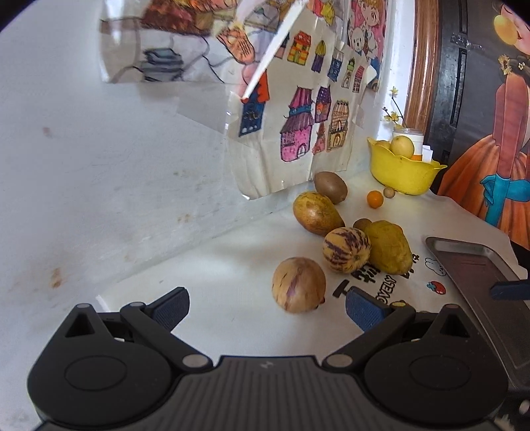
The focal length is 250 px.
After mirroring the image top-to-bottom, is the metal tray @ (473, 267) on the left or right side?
right
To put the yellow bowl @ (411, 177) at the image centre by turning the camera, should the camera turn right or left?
right
